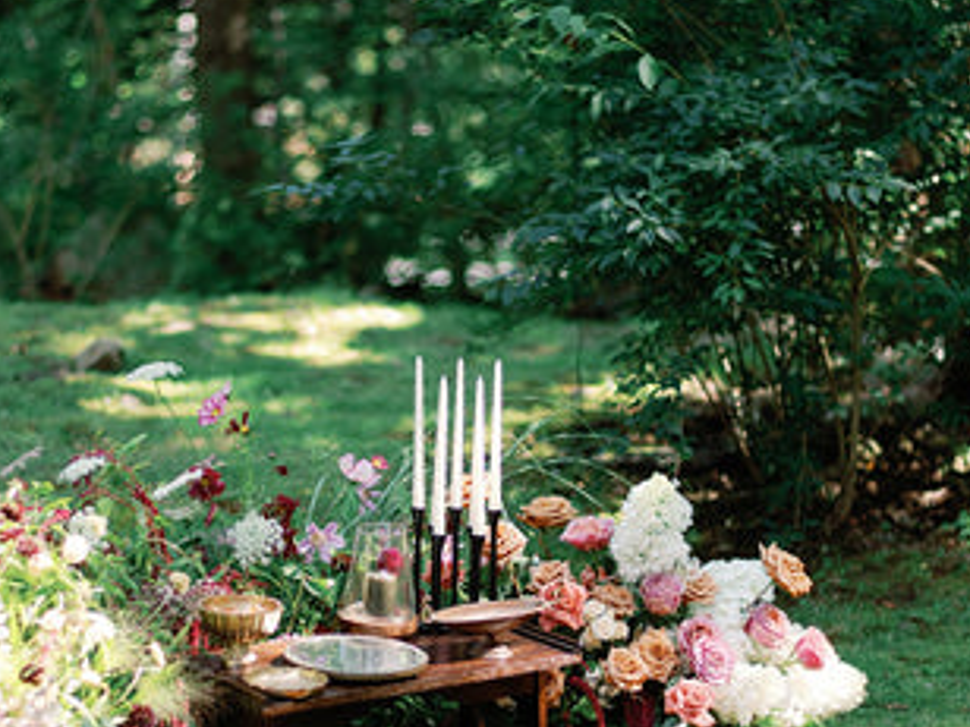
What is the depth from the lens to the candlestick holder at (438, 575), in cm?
492.6
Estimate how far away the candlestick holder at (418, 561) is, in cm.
467.2
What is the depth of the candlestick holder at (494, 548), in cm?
481.2
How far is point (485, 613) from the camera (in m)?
4.699
